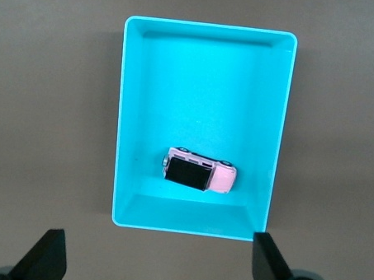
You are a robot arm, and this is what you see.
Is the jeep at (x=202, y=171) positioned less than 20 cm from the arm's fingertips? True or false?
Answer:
false
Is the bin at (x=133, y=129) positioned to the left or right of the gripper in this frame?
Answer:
left
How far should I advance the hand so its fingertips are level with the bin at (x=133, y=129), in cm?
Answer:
38.2 cm
